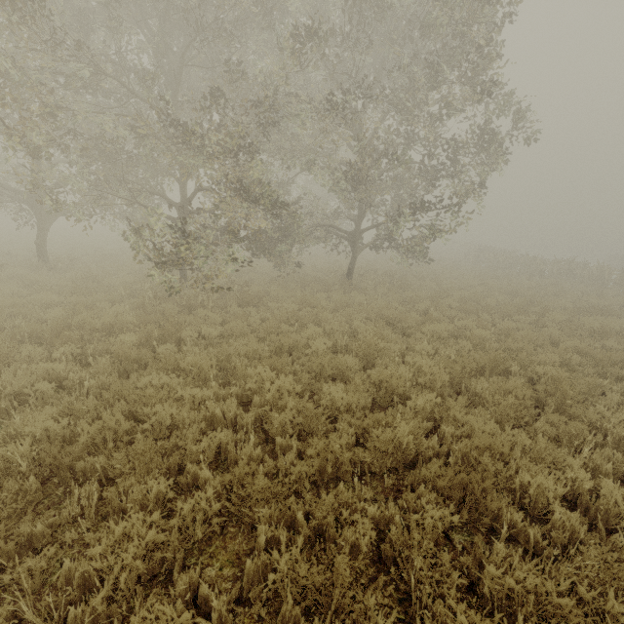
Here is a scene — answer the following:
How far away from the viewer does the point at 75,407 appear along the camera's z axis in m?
4.44

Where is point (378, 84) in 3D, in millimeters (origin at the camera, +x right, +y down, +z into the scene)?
(2682, -9144, 12531)

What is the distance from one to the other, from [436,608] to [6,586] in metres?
3.67

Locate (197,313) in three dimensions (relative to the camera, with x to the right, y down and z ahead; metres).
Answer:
(-3.40, 0.04, 9.26)

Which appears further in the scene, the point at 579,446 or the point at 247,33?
the point at 247,33

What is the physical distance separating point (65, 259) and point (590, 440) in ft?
63.3

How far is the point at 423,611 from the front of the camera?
244 cm

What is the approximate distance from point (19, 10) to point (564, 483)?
1239 centimetres

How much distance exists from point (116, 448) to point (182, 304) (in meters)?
5.92

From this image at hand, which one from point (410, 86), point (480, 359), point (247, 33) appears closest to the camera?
point (480, 359)

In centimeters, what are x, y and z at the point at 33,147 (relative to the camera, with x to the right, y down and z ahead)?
(-723, -427, 810)

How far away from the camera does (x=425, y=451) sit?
14.4 feet

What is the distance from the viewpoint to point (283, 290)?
11.6 metres

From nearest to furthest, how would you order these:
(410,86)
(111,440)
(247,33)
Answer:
1. (111,440)
2. (410,86)
3. (247,33)

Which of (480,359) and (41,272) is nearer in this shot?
(480,359)

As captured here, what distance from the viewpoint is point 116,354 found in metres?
5.99

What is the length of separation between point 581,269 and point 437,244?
105 ft

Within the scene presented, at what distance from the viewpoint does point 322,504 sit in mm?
3385

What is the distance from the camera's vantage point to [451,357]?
7.39 meters

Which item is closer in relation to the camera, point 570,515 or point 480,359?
point 570,515

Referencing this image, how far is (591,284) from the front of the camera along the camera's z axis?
69.1 feet

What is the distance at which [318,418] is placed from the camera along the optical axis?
188 inches
